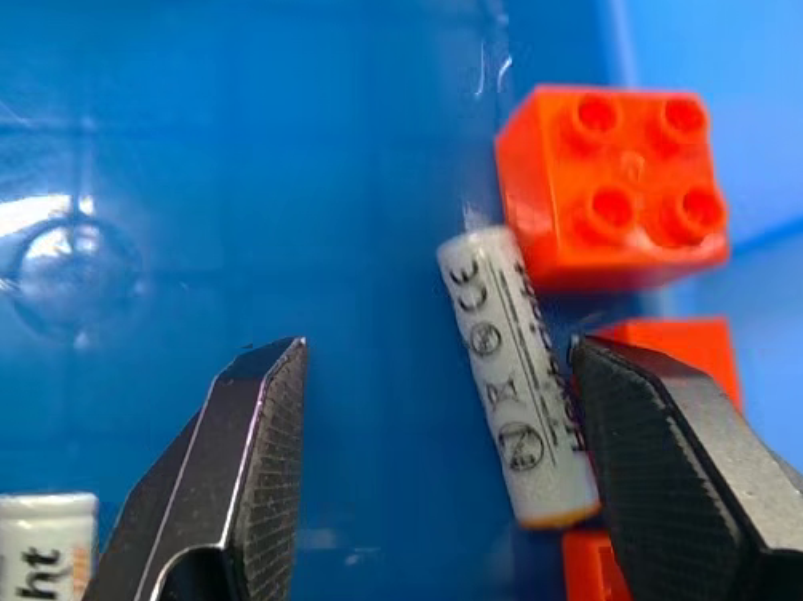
I need the width of the square orange brick. I need it in cm. Leave out the unit. 3.5
What's the depth to the square orange brick? I need it in cm. Leave out the unit. 9.9
